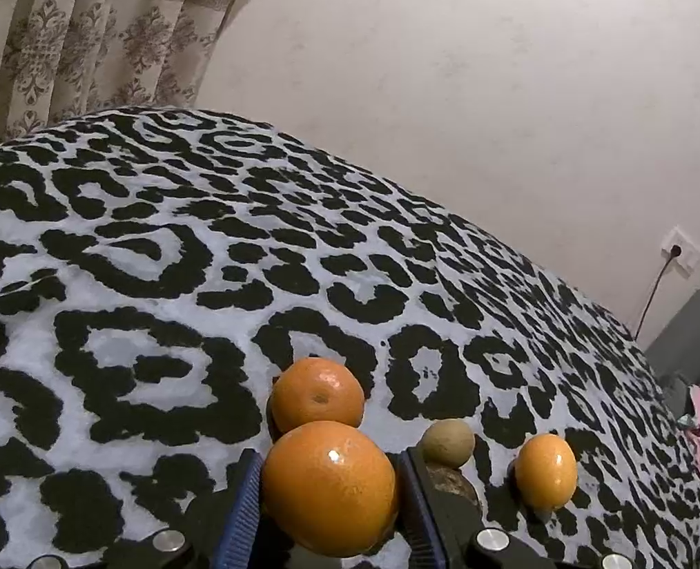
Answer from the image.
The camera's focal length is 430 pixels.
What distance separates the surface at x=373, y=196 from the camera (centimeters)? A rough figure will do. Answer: Roughly 43 cm from the viewpoint.
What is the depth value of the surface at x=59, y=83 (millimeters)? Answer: It's about 486 mm away.
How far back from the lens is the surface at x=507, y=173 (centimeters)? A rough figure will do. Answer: The camera is 111 cm from the surface at x=507, y=173.
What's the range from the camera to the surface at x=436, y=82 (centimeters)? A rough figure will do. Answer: Estimated at 103 cm.
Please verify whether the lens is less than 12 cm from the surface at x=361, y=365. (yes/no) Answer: no
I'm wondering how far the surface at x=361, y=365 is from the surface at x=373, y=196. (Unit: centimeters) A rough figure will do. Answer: Looks like 24 cm.
